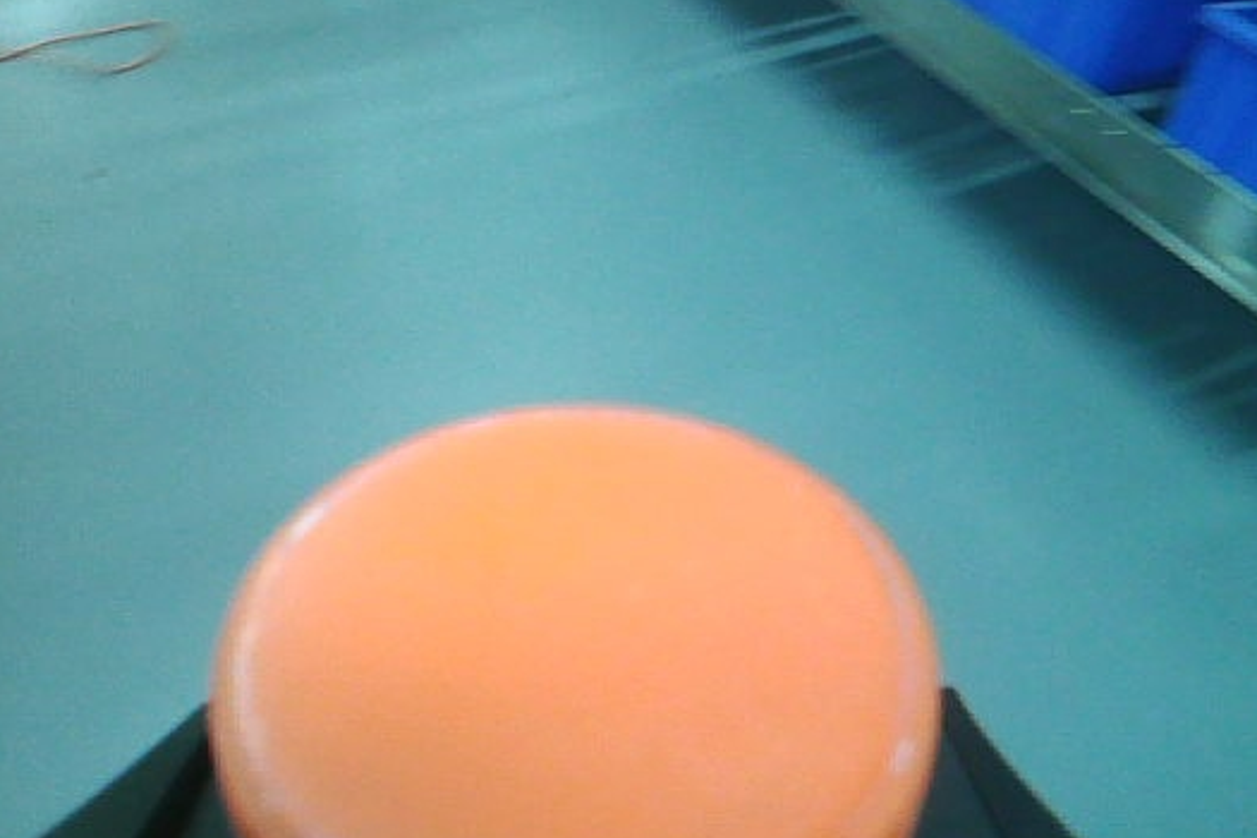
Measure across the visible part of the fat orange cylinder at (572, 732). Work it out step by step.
True size ≈ 4.8 cm
Endpoints: (211, 732), (937, 732)
Size in the image = 937 - 211 = 726 px
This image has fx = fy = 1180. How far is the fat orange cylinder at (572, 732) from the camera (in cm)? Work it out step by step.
Distance from the camera = focal length · true size / size in the image = 1180 · 4.8 / 726 = 7.8 cm
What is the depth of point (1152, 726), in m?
1.280
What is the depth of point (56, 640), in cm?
132.4
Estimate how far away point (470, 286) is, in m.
1.755
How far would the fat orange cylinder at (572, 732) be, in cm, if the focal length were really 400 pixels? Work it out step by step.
Distance from the camera = focal length · true size / size in the image = 400 · 4.8 / 726 = 2.6 cm
